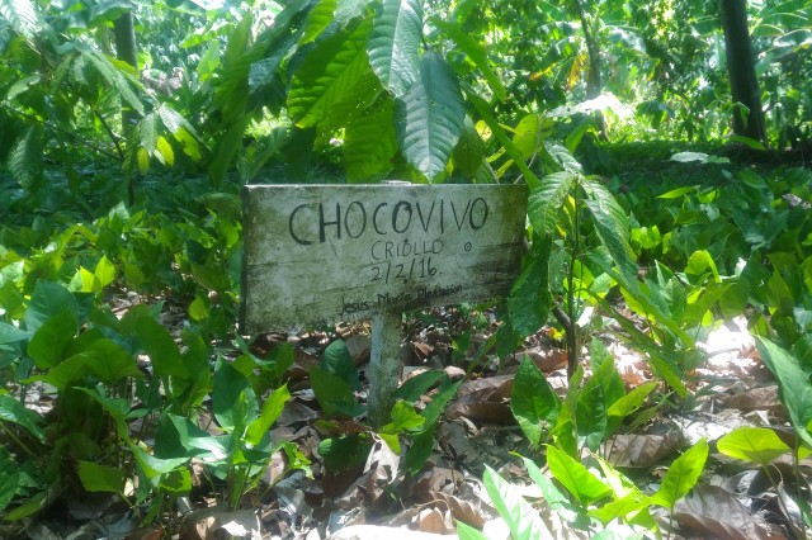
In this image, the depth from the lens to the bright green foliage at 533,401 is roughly 6.2 ft.
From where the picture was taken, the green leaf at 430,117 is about 5.8 ft away.
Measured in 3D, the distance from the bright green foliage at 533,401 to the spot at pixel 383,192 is 1.3 ft.
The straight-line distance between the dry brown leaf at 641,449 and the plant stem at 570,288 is 1.0 ft.
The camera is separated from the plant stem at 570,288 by 6.7 ft.
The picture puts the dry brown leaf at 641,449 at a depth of 6.4 ft.
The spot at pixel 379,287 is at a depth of 6.4 ft.
